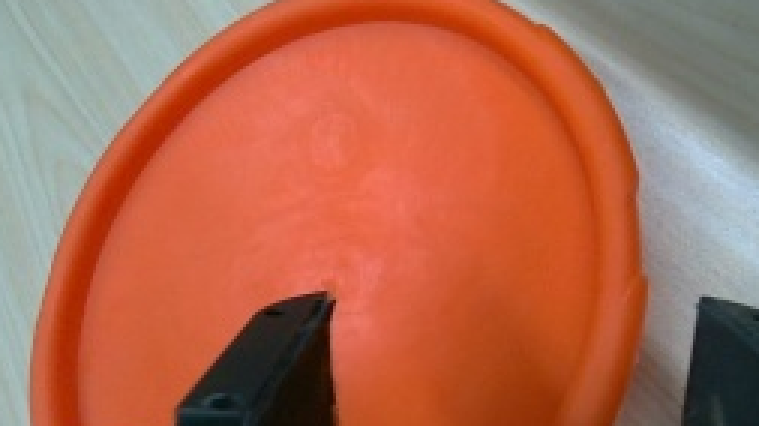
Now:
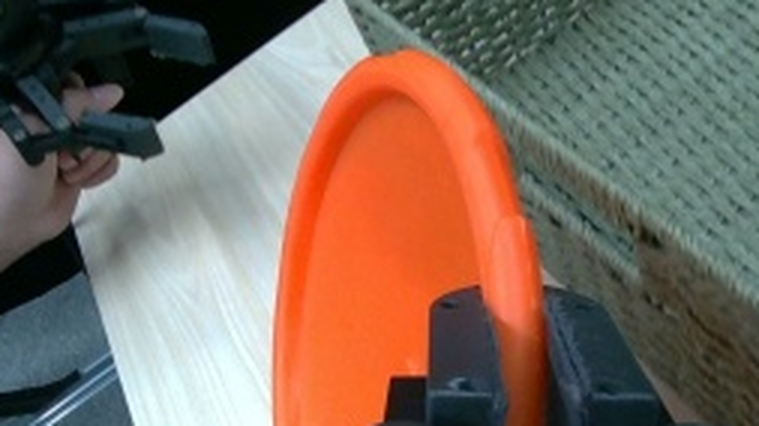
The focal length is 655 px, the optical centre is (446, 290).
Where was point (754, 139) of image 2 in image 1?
out of view
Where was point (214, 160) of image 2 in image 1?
out of view
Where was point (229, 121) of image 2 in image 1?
out of view
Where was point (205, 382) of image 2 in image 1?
out of view
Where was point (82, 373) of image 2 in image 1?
hidden
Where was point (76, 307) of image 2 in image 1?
hidden
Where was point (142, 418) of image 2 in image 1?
out of view
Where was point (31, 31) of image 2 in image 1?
out of view
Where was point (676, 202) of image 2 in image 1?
out of view
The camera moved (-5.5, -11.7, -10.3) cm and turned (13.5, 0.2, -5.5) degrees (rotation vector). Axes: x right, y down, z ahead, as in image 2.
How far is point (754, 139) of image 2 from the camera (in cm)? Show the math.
In image 1: out of view, so can't triangulate
Estimated depth ≈ 34.4 cm
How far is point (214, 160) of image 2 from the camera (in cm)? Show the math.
In image 1: out of view, so can't triangulate
Estimated depth ≈ 51.6 cm
